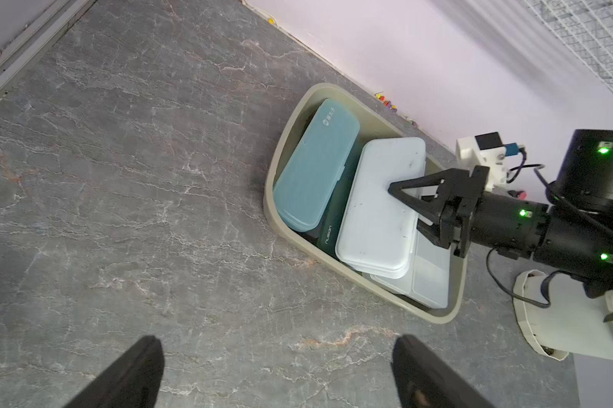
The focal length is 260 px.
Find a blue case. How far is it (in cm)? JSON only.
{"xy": [309, 175], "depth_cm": 36.2}
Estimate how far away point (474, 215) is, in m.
0.273
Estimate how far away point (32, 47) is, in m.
0.327
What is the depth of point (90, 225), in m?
0.292
